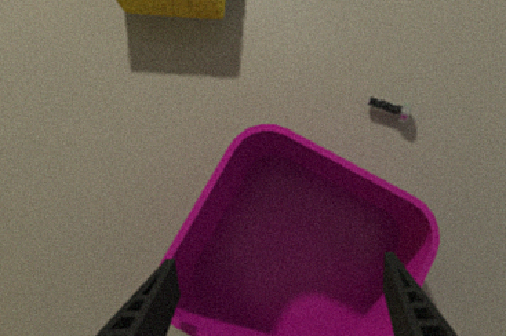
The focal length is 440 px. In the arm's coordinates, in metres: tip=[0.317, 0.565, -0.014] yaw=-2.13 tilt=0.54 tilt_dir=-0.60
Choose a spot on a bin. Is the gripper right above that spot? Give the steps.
Bin: at (298, 263)
Spot straight below the gripper: (285, 262)
Gap right in the picture ≈ 0.008 m
Gap up in the picture ≈ -0.001 m
Picture right, in the arm's axes = (cos(yaw), sin(yaw)) = (cos(-2.13), sin(-2.13)) = (-0.531, -0.848)
Picture up, in the arm's axes = (-sin(yaw), cos(yaw)) = (0.848, -0.531)
Move = gap right × picture right + gap up × picture up = 0.008 × (-0.531, -0.848) + (-0.001) × (0.848, -0.531) = (-0.005, -0.006) m
New position = tip + move = (0.317, 0.565) + (-0.005, -0.006) = (0.312, 0.559) m
Length of the move = √((-0.005)² + (-0.006)²) = 0.008 m
Lined up (within 0.02 m)? 0.008 < 0.02, so yes
